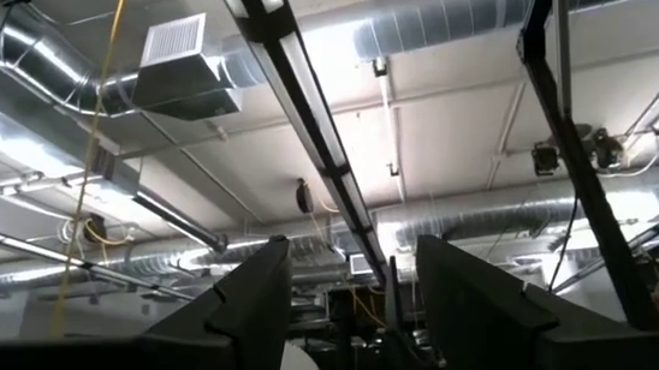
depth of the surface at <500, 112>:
3.37 m
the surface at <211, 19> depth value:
2.32 m
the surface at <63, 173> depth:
3.02 m
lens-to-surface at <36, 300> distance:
5.56 m
